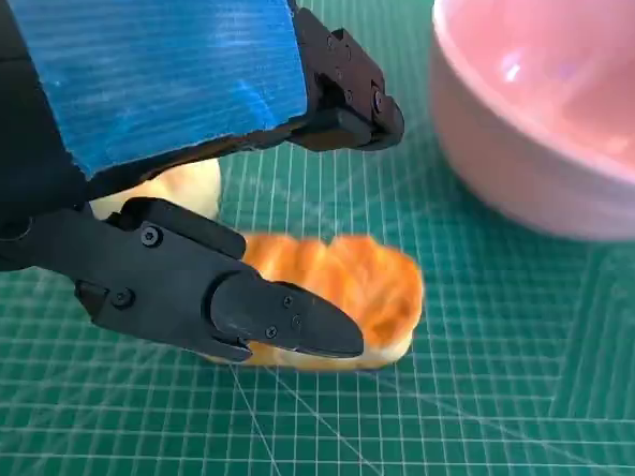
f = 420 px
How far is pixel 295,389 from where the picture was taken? 19.8 cm.
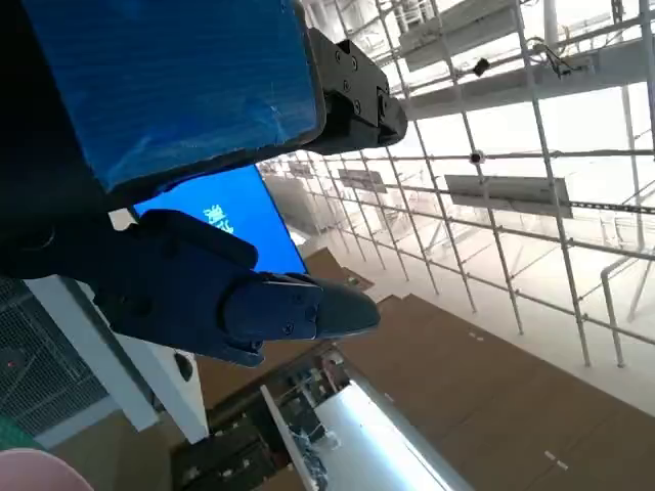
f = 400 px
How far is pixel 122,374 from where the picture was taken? 85.9 cm.
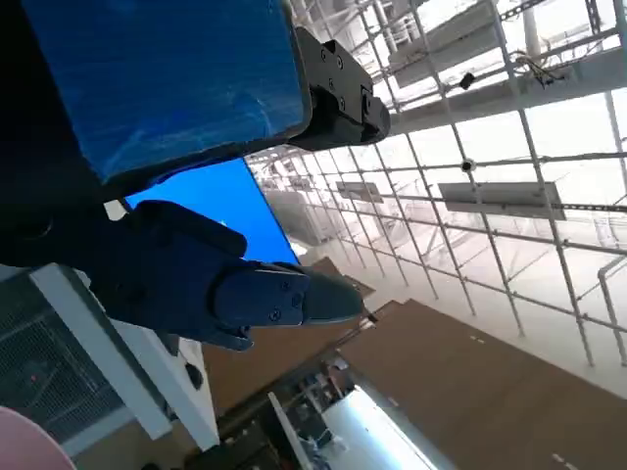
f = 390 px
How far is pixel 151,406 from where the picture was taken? 87.6 cm.
